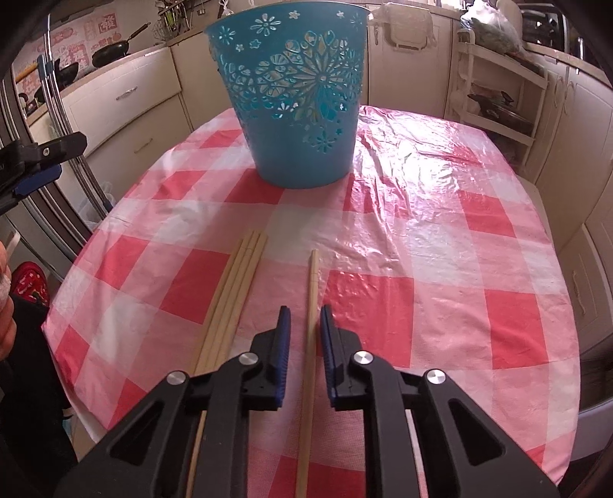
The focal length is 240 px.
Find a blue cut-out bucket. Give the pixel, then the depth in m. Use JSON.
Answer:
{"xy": [299, 107], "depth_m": 0.143}

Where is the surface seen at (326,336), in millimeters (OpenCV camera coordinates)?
(8, 34, 94)

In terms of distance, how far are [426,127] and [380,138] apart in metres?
0.100

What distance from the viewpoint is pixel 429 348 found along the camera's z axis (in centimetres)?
11.0

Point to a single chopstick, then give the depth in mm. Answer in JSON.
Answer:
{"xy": [312, 291], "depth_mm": 140}

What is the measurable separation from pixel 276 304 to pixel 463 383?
12.0 cm

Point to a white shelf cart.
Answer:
(498, 96)

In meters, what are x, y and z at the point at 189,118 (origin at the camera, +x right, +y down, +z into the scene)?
(-0.766, -0.898, 1.206)

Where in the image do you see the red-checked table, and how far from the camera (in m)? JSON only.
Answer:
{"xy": [422, 230], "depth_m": 0.164}

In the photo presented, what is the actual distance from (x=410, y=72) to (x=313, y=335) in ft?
3.687

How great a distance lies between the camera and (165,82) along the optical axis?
0.885m

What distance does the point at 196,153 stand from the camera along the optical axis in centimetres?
28.5

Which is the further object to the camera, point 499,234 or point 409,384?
point 499,234

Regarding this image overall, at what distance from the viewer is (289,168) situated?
0.191 m

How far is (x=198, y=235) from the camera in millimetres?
183

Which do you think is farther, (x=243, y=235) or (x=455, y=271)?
(x=243, y=235)

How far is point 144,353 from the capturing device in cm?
12.0

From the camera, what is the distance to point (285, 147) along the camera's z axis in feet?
0.568

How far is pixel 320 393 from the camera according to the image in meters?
0.104

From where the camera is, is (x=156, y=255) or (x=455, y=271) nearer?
(x=455, y=271)

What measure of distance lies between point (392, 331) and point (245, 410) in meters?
0.090
